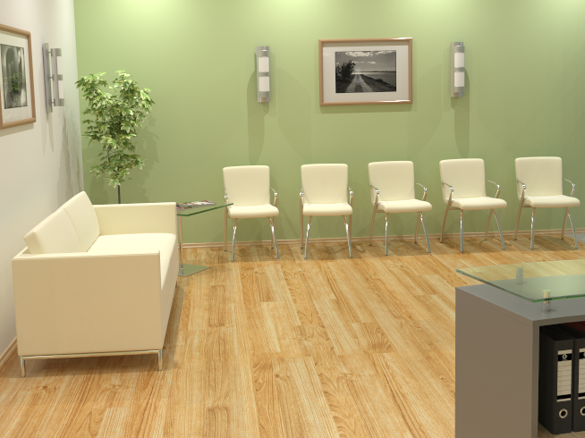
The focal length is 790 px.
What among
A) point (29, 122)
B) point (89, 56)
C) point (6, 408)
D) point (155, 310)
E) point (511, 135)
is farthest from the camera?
point (511, 135)

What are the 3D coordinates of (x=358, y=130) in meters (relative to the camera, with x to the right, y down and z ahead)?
(0.70, -0.94, 8.47)

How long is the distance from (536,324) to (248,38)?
254 inches

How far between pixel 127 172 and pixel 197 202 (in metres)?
0.74

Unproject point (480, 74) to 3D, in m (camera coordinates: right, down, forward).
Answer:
(2.02, -1.55, 8.49)

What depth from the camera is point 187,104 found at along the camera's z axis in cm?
825

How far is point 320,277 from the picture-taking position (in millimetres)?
7141

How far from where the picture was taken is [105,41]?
807cm

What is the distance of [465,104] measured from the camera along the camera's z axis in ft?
28.0

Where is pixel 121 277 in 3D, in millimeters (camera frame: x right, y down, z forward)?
(-1034, 352, 4783)

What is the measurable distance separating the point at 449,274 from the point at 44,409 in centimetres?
395

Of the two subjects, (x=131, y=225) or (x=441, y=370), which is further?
(x=131, y=225)

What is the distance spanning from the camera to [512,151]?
8.67 meters

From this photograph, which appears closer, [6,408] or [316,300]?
[6,408]

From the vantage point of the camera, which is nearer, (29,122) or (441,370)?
(441,370)

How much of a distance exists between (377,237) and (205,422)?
479cm

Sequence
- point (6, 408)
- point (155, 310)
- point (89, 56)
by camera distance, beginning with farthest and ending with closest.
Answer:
point (89, 56) → point (155, 310) → point (6, 408)

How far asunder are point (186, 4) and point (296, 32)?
3.86 feet

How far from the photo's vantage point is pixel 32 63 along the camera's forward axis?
613 centimetres

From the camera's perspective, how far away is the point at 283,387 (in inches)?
182

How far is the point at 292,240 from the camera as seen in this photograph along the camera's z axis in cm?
860

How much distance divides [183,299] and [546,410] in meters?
4.42

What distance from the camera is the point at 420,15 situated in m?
8.32
